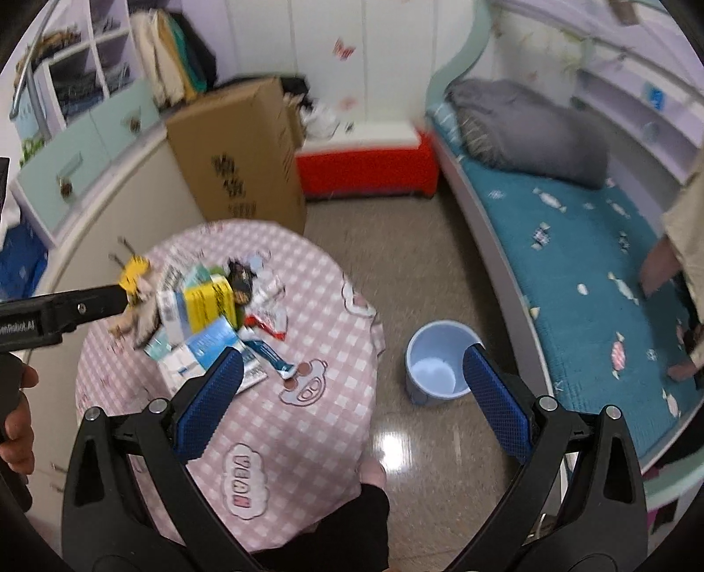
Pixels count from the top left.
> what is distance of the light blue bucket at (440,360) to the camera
0.966 metres
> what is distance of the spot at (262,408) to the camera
0.279 metres
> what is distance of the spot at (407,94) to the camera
1.384 metres
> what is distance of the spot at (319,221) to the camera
1.545 metres
